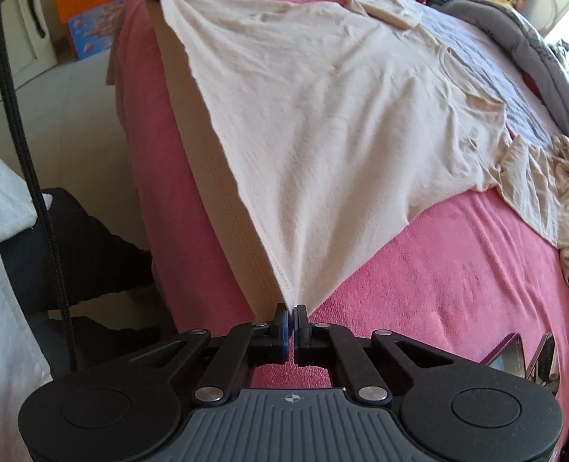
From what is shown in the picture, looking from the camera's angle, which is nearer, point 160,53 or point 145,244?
point 160,53

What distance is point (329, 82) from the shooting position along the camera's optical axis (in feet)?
0.896

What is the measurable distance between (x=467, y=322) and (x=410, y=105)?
0.849 feet

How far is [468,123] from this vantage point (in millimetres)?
331

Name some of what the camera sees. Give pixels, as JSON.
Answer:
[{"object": "grey blanket", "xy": [524, 46]}, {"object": "crumpled beige garment", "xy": [562, 176]}]

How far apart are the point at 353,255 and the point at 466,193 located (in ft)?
0.627

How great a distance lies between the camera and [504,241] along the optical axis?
270mm

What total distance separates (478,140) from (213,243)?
383 millimetres

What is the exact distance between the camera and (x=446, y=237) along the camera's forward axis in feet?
0.816

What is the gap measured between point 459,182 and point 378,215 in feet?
0.461

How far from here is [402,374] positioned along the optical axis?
0.202 ft

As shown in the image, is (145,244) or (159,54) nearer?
(159,54)

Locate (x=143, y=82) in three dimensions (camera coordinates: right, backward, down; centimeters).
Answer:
(-15.8, -25.3, -16.9)

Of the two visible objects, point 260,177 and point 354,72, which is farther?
point 354,72

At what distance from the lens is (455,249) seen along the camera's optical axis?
246mm

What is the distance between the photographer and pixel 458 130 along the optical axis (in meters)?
0.313

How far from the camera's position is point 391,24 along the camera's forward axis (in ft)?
1.290

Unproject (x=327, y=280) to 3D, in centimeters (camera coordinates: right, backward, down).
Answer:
(3.1, -19.7, 3.5)
